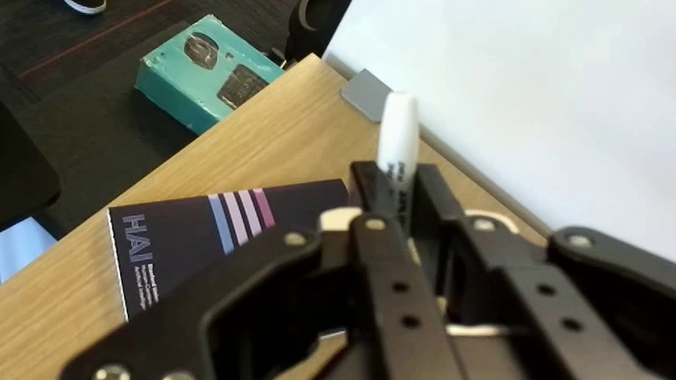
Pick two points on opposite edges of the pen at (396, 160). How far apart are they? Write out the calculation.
Real span ~ 1.1 cm
Opposite edges: (377, 159), (416, 163)
Span in the image = sqrt((416 - 377)**2 + (163 - 159)**2) = 39 px
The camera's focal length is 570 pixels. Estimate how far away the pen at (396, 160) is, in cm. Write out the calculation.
Distance = focal length * real span / span in the image = 570 * 1.1 / 39 = 16.1 cm
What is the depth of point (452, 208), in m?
0.139
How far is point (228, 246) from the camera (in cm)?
45.1
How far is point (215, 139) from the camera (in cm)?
52.0
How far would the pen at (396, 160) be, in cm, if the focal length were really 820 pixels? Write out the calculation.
Distance = focal length * real span / span in the image = 820 * 1.1 / 39 = 23.1 cm
